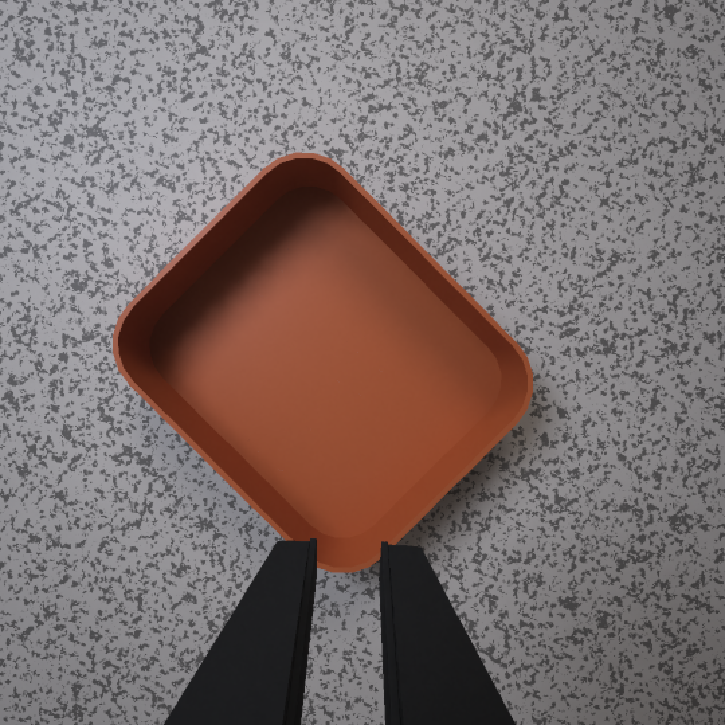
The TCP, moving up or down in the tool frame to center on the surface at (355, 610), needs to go 196 mm down.
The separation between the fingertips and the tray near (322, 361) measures 210 mm.
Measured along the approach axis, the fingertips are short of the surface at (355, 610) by 147 mm.
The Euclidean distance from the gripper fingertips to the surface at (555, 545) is 262 mm.
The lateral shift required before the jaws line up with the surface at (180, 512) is 107 mm to the left.
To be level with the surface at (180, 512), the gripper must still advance 166 mm.
